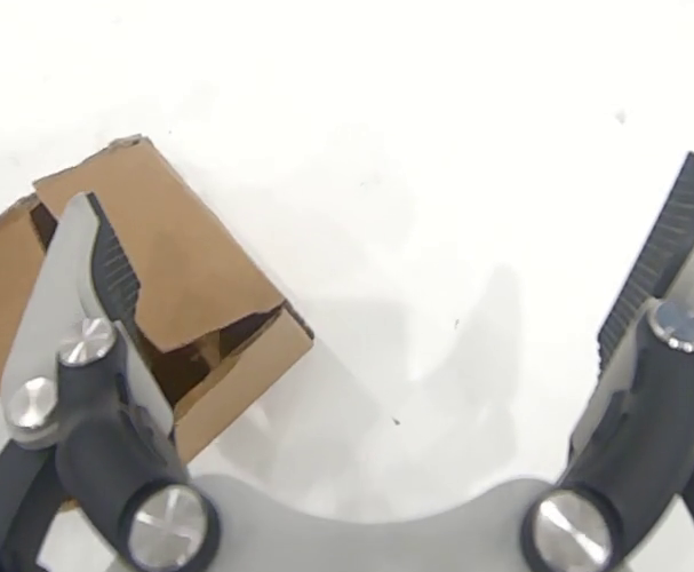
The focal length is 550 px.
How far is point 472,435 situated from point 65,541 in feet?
0.539

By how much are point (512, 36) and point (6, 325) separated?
0.272 metres

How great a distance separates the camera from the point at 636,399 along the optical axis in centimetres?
7.0

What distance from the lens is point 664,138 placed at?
267 mm

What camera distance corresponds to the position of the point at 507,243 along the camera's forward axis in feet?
0.841

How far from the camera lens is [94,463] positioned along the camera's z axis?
7.5 centimetres

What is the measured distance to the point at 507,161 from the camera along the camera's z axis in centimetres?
26.5

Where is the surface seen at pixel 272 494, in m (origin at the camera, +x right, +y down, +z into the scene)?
(-0.026, 0.080, 0.235)

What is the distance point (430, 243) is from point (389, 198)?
1.14 inches

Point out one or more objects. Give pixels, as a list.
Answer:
- carton (199, 257)

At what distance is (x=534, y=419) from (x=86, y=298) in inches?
7.74

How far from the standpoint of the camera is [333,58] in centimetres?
28.0

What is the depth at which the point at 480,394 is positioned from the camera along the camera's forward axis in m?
0.242

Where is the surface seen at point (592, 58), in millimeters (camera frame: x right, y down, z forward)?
(139, -123, 279)

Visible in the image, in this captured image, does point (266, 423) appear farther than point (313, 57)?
No

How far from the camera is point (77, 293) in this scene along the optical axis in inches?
3.74

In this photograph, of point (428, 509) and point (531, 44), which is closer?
point (428, 509)

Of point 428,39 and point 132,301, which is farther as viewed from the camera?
point 428,39
